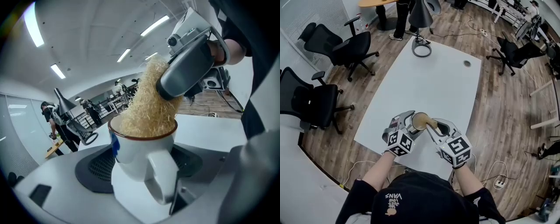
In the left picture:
depth to the scrubber at pixel <150, 107>: 0.05 meters
the surface at <102, 115> depth from viewpoint: 4.06 meters
the surface at <105, 118> z distance from camera: 3.75 meters
